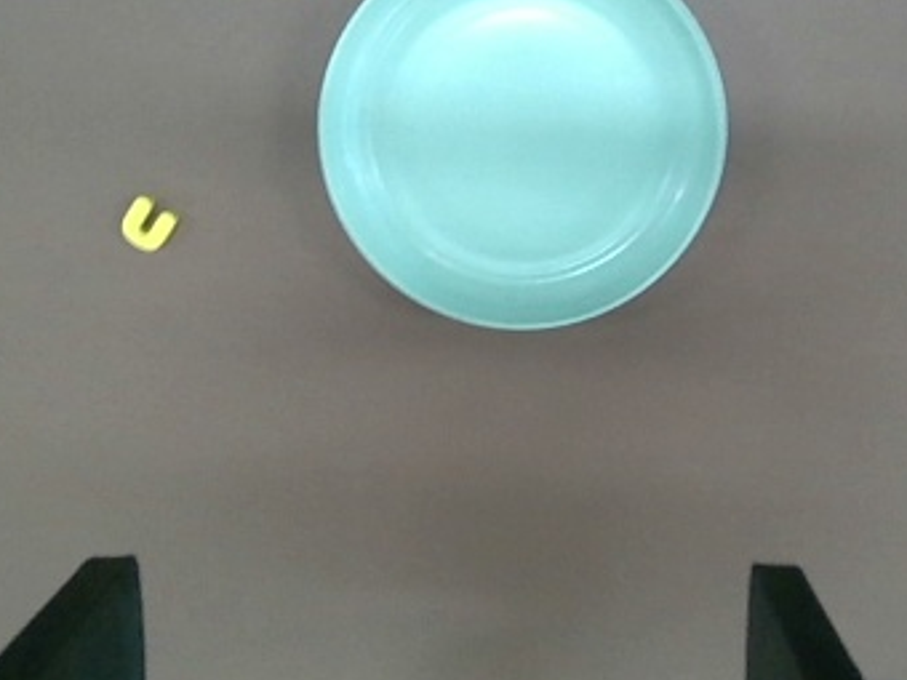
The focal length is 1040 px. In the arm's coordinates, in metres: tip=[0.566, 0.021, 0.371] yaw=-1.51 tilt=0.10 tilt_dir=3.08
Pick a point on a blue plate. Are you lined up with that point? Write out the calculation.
Blue plate: pixel (521, 124)
Where the gripper would land: (504, 171)
Offset right in the picture ≈ 0.009 m
Offset up in the picture ≈ 0.025 m
Picture right, in the arm's axes = (cos(yaw), sin(yaw)) = (cos(-1.51), sin(-1.51)) = (0.061, -0.998)
Picture up, in the arm's axes = (-sin(yaw), cos(yaw)) = (0.998, 0.061)
Move = offset right * picture right + offset up * picture up = 0.009 * (0.061, -0.998) + 0.025 * (0.998, 0.061) = (0.025, -0.007) m
Goal = tip + move = (0.566, 0.021) + (0.025, -0.007) = (0.591, 0.014) m
Length of the move = sqrt(0.025^2 + (-0.007)^2) = 0.026 m
Lined up (within 0.02 m)? 0.026 >= 0.02, so no
